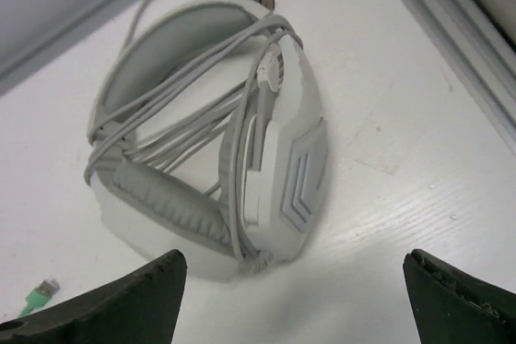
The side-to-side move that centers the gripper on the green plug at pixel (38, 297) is 23.4 cm to the left.
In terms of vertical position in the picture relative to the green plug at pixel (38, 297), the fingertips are further up.
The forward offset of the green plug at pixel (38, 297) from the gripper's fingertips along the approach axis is 7.3 cm.
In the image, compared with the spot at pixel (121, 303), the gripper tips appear higher.
